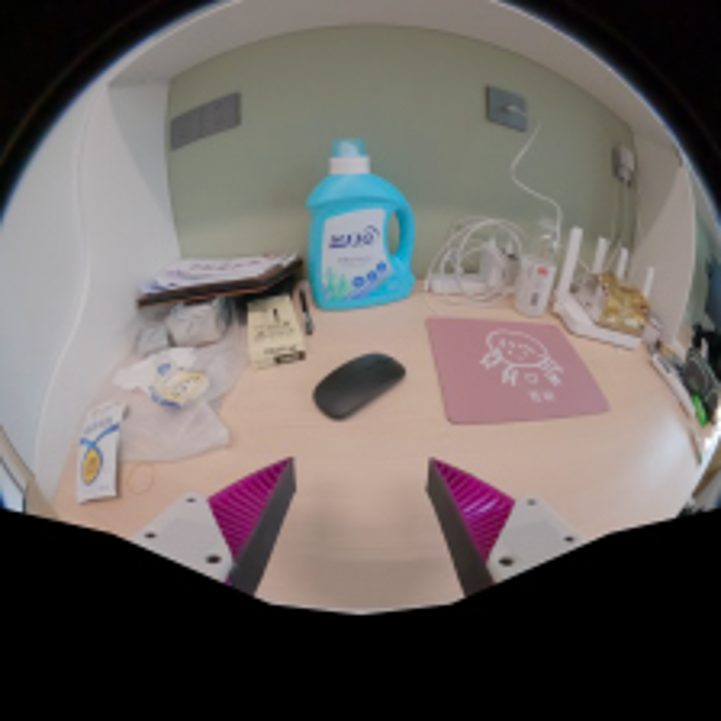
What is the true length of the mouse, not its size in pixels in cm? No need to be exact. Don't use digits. ten centimetres
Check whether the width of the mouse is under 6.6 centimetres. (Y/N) Y
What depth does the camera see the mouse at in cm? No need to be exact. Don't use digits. thirty centimetres
